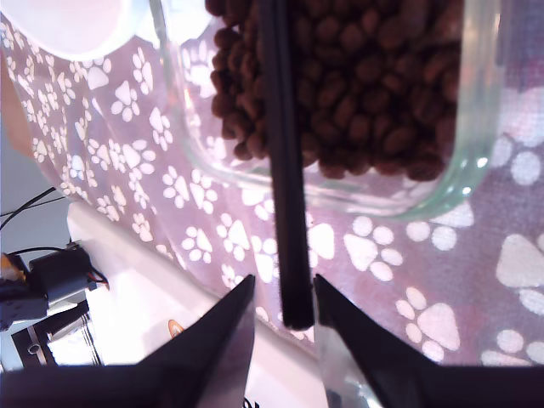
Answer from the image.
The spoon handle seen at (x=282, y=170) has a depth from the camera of 10.5 cm.
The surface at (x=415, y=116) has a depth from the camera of 10.2 cm.
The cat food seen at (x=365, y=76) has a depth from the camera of 10.8 cm.
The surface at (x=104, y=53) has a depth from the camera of 20.2 cm.
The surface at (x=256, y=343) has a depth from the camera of 28.1 cm.
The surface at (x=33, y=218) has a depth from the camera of 152.4 cm.
